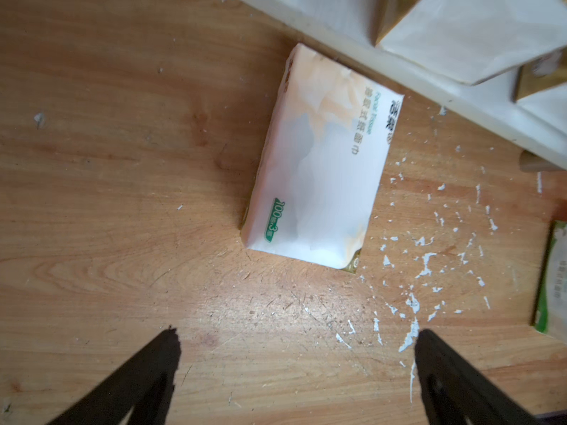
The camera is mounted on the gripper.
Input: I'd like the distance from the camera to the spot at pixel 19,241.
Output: ~6.9 inches
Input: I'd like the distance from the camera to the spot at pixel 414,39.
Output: ~5.3 inches
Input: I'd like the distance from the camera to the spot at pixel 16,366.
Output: ~7.1 inches
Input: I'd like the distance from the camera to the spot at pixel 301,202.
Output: ~6.3 inches
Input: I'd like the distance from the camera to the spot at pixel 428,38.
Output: ~5.2 inches
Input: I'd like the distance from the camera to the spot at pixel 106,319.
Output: ~7.5 inches
